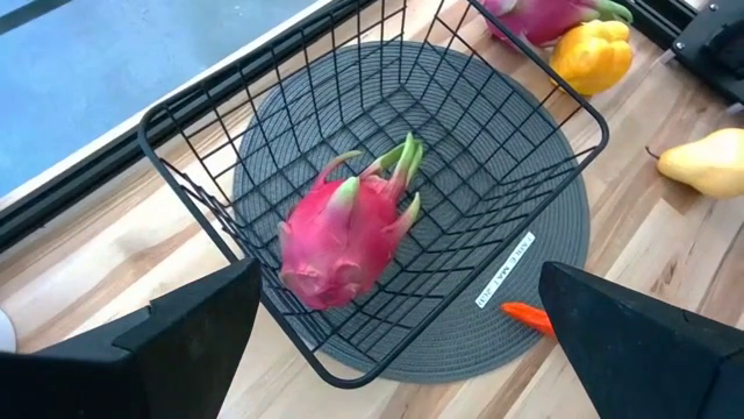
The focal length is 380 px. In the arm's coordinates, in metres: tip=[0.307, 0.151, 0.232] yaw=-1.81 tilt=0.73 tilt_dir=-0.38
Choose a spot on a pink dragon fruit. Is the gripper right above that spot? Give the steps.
Pink dragon fruit: pixel (344, 228)
Where the gripper would land: (351, 333)
Gap right in the image: about -0.013 m
Gap up in the image: about 0.067 m
Image right, in the arm's axes = (cos(yaw), sin(yaw)) = (cos(-1.81), sin(-1.81)) = (-0.237, -0.972)
Image up, in the arm's axes = (-sin(yaw), cos(yaw)) = (0.972, -0.237)
Move = gap right * image right + gap up * image up = -0.013 * (-0.237, -0.972) + 0.067 * (0.972, -0.237) = (0.068, -0.003) m
New position = tip + move = (0.307, 0.151) + (0.068, -0.003) = (0.375, 0.148) m
Distance to move = sqrt(0.068^2 + (-0.003)^2) = 0.068 m
Lined up (within 0.02 m)? 0.068 >= 0.02, so no
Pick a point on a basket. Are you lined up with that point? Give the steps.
Basket: pixel (396, 71)
Where the gripper would land: (351, 333)
Gap right in the image: about 0.045 m
Gap up in the image: about 0.289 m
Image right, in the arm's axes = (cos(yaw), sin(yaw)) = (cos(-1.81), sin(-1.81)) = (-0.237, -0.972)
Image up, in the arm's axes = (-sin(yaw), cos(yaw)) = (0.972, -0.237)
Move = gap right * image right + gap up * image up = 0.045 * (-0.237, -0.972) + 0.289 * (0.972, -0.237) = (0.270, -0.112) m
New position = tip + move = (0.307, 0.151) + (0.270, -0.112) = (0.577, 0.039) m
Distance to move = sqrt(0.270^2 + (-0.112)^2) = 0.292 m
Lined up (within 0.02 m)? 0.292 >= 0.02, so no
